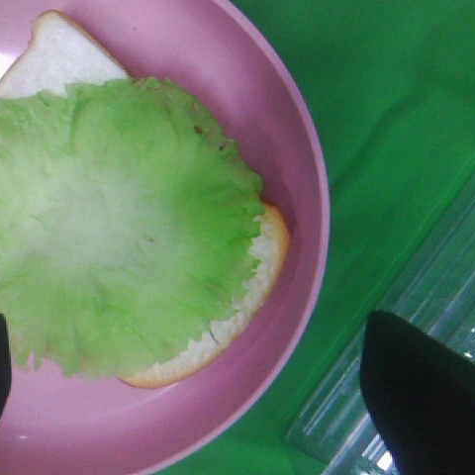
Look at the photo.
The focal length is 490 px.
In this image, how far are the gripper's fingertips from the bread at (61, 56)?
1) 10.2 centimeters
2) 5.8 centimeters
1

